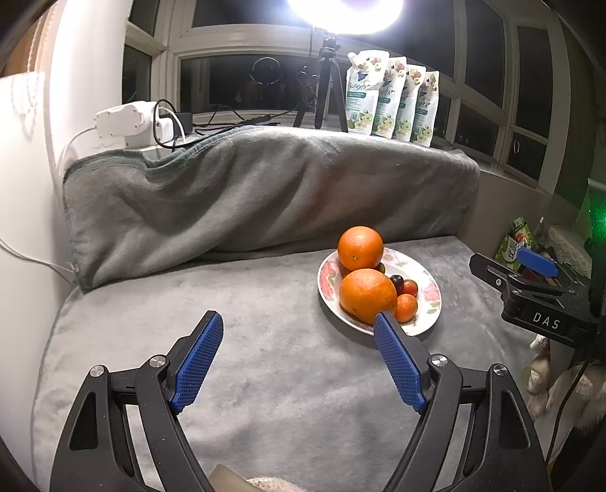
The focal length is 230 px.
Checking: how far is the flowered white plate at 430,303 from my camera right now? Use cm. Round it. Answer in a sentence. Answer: From the lens, the flowered white plate at 430,303 is about 28 cm away.
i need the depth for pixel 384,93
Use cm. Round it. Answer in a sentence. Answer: The distance from the camera to pixel 384,93 is 45 cm.
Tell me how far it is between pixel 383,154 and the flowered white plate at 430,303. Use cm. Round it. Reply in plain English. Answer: Straight-line distance, pixel 383,154 to the flowered white plate at 430,303: 24 cm.
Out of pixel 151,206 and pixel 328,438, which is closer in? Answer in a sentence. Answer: Looking at pixel 151,206 and pixel 328,438, what sits nearer the lens is pixel 328,438.
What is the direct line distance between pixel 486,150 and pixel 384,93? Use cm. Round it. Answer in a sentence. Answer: Measured point to point, pixel 486,150 and pixel 384,93 are 156 cm apart.
